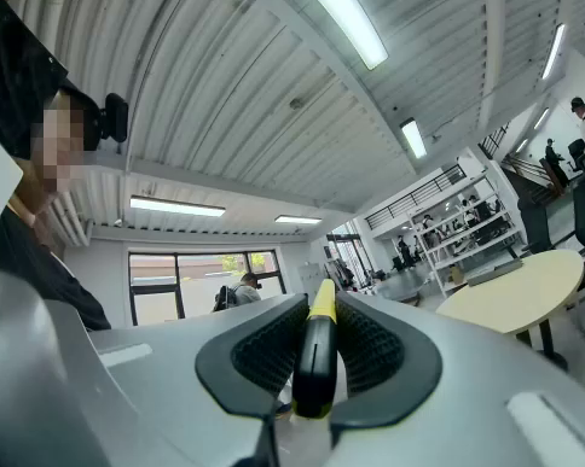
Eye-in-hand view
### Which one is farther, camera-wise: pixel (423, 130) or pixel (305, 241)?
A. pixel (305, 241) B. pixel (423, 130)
A. pixel (305, 241)

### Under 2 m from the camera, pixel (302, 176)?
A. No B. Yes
A. No

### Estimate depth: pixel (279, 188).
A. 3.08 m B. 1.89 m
A. 3.08 m

